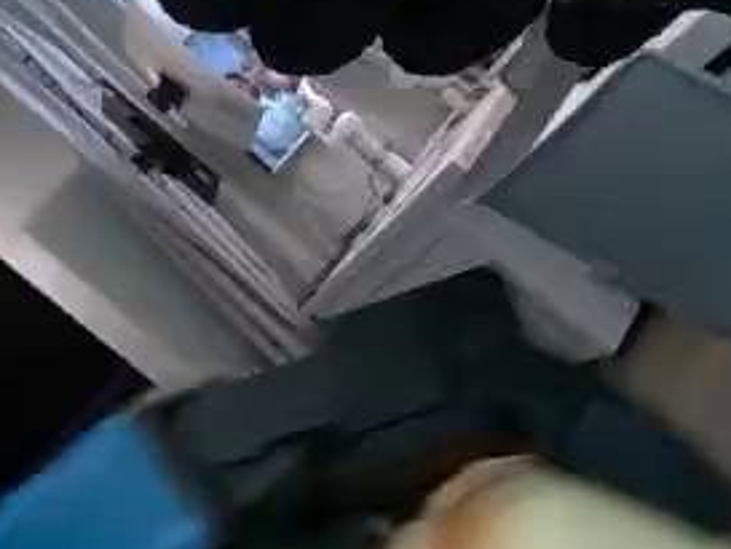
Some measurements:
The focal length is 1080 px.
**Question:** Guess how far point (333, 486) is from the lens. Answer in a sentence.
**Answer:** Relative to the camera, point (333, 486) sits at a depth of 15.9 centimeters.

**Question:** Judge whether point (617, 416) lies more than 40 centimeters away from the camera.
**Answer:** no

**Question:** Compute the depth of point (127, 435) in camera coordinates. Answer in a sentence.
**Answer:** Relative to the camera, point (127, 435) sits at a depth of 15.1 centimeters.

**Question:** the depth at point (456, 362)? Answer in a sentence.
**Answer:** The distance from the camera to point (456, 362) is 16.3 centimeters.

